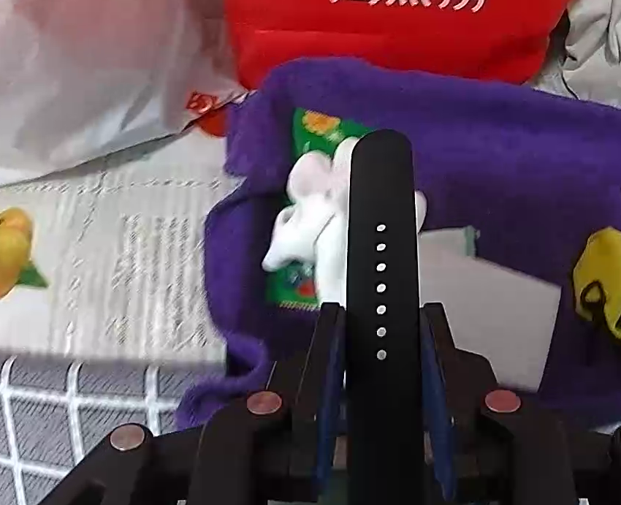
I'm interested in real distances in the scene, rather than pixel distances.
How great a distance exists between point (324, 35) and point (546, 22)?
15.1 centimetres

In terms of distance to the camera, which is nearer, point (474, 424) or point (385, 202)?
point (474, 424)

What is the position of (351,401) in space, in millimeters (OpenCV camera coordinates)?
(10, 39, 113)

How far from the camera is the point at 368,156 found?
0.476ft

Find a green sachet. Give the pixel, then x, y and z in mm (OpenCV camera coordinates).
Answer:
(318, 126), at (4, -78, 272)

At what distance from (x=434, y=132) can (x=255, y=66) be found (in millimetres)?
130

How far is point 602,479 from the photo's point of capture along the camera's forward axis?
0.06m

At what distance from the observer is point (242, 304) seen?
0.20 metres

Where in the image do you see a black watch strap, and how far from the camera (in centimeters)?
(379, 249), 13.0 centimeters

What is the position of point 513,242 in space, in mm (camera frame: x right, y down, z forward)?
(120, -4, 247)

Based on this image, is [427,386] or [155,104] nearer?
[427,386]

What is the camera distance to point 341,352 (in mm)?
113

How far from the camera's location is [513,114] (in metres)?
0.27

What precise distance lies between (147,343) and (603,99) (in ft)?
1.18

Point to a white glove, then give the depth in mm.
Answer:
[307,198], 201 mm

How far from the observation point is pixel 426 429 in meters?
0.11

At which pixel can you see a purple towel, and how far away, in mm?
[533, 162], 273 mm

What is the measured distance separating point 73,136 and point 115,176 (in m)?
0.05

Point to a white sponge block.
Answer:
(503, 316)

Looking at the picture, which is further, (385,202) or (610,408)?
(610,408)

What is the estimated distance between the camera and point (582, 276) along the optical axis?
0.729 feet

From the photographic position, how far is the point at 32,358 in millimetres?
208
